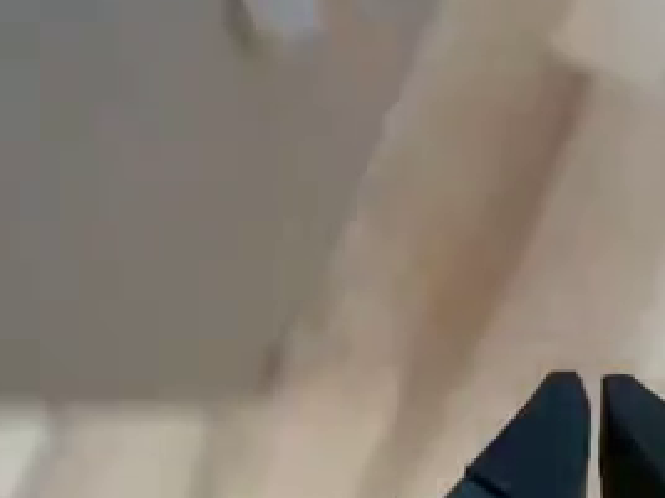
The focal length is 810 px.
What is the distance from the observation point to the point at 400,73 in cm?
29.4

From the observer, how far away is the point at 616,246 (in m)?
0.248

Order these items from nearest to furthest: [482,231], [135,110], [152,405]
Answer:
[135,110] → [482,231] → [152,405]

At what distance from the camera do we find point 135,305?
0.885 feet

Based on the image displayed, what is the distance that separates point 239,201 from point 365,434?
0.090m

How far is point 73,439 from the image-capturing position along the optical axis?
343 millimetres

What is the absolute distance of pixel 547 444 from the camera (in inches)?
3.07

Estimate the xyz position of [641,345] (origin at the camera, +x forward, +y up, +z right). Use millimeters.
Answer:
(239, -31, 96)

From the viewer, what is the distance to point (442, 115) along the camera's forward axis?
0.287m

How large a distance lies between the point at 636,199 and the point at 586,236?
0.020m

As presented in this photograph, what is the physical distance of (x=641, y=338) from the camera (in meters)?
0.239

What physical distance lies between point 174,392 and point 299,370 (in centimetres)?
4.8

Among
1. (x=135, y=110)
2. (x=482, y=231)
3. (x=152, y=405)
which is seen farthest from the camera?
(x=152, y=405)

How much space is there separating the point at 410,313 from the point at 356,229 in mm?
38

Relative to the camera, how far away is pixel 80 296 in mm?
259

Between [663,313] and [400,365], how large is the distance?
3.62 inches

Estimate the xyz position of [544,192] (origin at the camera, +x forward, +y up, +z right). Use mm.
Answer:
(263, 19, 71)

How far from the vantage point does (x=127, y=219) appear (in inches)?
9.92

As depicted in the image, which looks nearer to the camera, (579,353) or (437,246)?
(579,353)

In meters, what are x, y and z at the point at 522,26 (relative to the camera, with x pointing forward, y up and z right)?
(0.278, 0.078, 0.066)

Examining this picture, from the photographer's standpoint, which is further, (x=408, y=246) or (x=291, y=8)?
(x=408, y=246)

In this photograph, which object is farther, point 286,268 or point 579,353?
point 286,268

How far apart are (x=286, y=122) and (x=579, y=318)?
0.113 m
